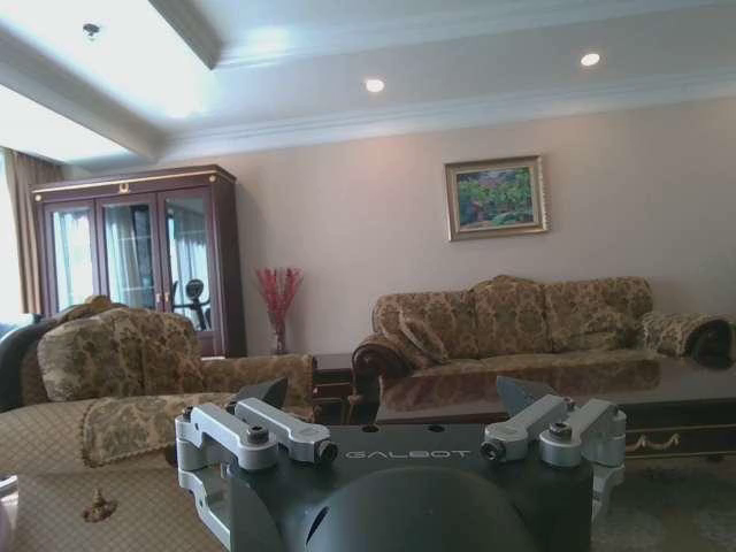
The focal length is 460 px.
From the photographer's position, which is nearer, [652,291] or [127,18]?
[127,18]

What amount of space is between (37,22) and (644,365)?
3524 millimetres

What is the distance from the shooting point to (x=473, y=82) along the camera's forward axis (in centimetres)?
335.8

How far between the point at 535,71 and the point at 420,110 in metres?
0.90

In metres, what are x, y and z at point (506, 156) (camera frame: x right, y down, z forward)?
(1.102, -1.013, 3.626)

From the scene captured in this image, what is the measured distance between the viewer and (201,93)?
3169mm

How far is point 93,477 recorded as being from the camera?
1511mm

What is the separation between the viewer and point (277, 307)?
3.58m

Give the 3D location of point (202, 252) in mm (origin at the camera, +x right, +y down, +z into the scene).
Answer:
(-1268, -234, 3455)

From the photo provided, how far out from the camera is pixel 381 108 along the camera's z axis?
143.85 inches

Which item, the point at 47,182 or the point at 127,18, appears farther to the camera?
the point at 47,182

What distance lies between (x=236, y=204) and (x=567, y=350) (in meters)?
2.82

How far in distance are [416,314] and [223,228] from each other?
1623 millimetres

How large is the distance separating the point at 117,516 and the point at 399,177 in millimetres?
2948

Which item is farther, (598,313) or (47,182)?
(47,182)

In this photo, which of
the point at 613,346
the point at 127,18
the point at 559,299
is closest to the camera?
the point at 127,18

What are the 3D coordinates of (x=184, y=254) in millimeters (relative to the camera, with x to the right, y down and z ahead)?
(-1417, -218, 3472)

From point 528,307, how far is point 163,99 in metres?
3.01

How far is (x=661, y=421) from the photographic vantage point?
1.56 meters

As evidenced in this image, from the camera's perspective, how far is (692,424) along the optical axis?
5.079ft

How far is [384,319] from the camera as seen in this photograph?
3337mm

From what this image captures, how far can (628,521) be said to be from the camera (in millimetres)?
1718

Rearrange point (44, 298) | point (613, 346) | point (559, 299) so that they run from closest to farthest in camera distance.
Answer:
point (613, 346) → point (559, 299) → point (44, 298)
